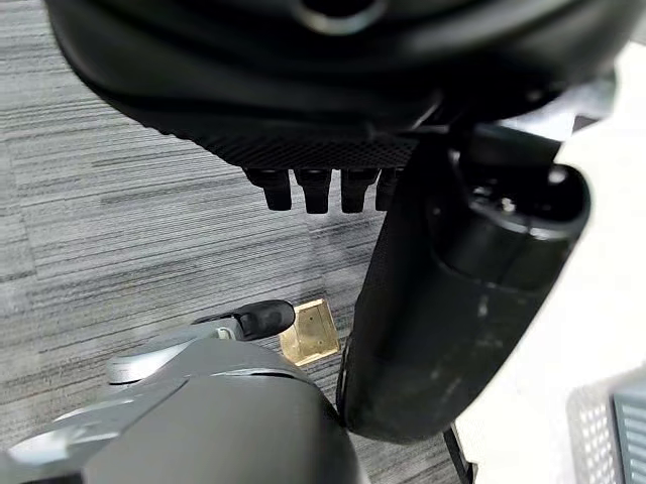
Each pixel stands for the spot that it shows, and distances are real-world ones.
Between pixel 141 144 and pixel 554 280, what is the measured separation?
72.9 cm

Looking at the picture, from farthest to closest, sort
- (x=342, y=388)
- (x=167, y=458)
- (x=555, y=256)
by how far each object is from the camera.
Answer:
(x=342, y=388), (x=167, y=458), (x=555, y=256)

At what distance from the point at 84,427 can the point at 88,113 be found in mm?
735

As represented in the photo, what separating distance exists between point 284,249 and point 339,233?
0.124 m

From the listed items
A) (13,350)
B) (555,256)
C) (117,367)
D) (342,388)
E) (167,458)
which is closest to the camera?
(555,256)

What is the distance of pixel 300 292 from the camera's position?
62.5cm

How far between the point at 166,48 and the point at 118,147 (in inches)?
27.55

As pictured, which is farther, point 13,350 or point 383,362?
point 13,350

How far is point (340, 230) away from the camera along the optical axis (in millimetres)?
665

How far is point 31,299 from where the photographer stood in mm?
526

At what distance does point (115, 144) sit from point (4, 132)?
0.188 m

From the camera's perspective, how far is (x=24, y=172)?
54.8 cm

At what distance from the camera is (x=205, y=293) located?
58.7 cm

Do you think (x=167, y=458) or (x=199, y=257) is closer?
(x=167, y=458)

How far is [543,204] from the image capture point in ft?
0.164

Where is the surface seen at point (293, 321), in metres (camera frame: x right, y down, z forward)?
(-0.090, 0.130, 0.608)

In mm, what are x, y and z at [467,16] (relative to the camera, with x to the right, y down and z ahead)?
(17, -31, 40)

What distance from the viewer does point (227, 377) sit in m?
0.118

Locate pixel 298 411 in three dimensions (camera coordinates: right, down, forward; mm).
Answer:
(-12, 45, 88)

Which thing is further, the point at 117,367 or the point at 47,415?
the point at 47,415

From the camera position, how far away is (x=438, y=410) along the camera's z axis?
0.068 meters

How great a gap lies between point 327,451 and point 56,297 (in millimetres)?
668

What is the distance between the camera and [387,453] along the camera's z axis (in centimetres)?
61.2
